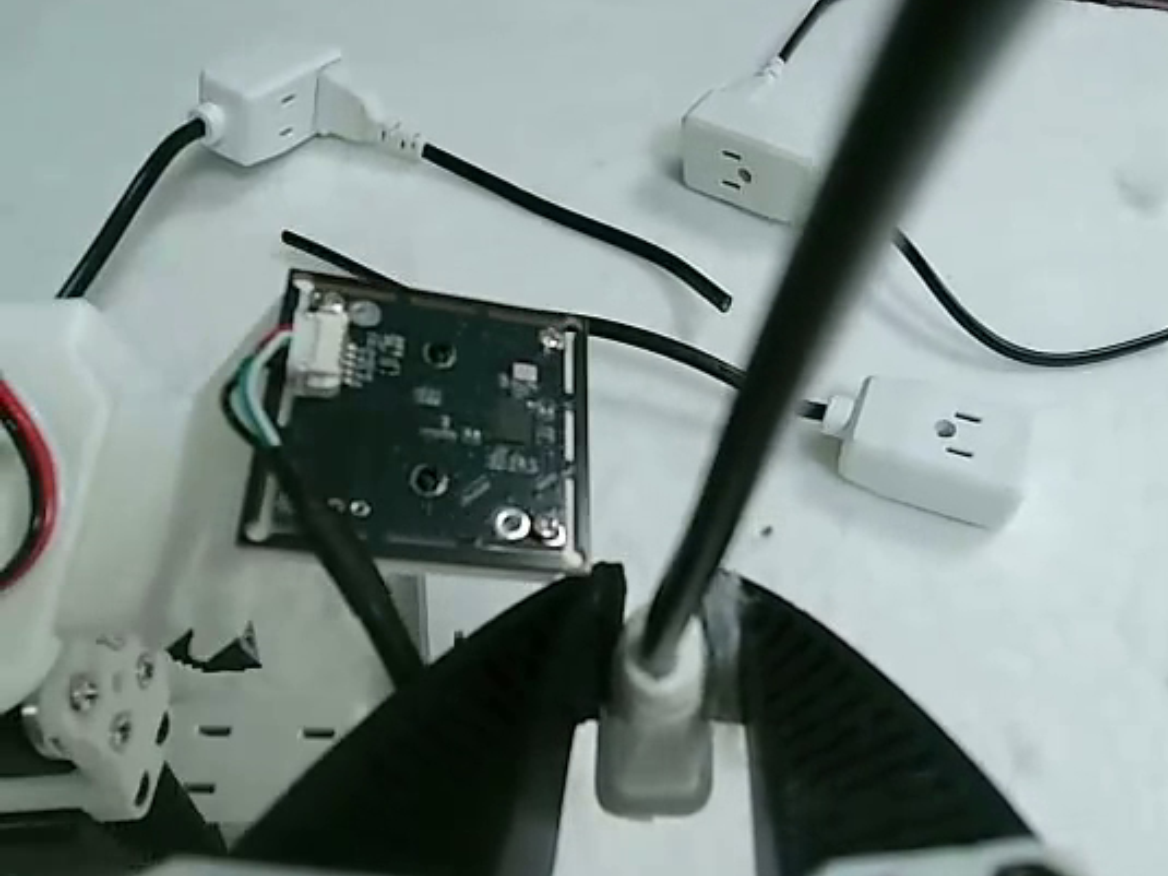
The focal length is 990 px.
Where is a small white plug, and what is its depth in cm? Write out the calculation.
Location: (649, 743)
Opposite edges: (600, 714), (709, 718)
Apparent size = √((709 - 600)² + (718 - 714)²) = 109 px
Actual size ≈ 1.4 cm
Distance = focal length · actual size / apparent size = 990 · 1.4 / 109 = 12.7 cm
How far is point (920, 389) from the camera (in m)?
0.271
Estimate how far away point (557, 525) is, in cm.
16.0
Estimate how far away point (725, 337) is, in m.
0.304
